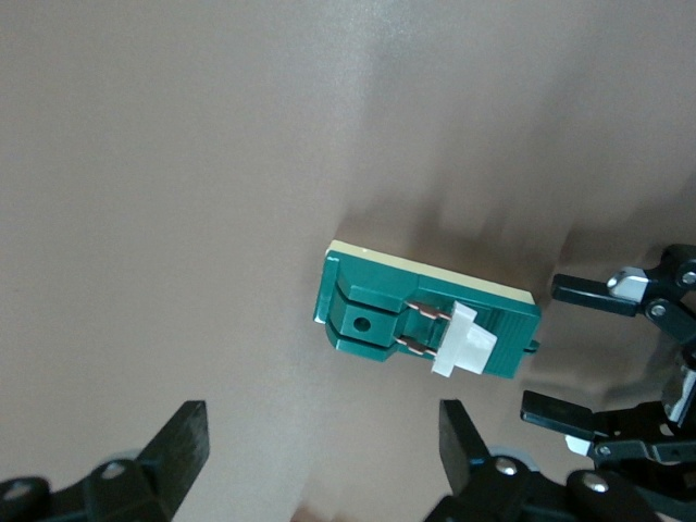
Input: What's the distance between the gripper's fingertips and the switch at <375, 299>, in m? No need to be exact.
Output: Around 0.06 meters
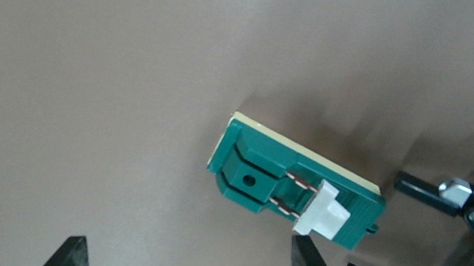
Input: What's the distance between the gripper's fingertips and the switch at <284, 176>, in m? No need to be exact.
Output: Around 0.09 meters
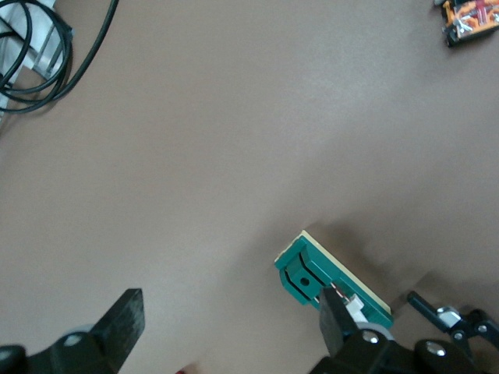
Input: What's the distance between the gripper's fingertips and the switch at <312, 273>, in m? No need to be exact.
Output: Around 0.13 meters
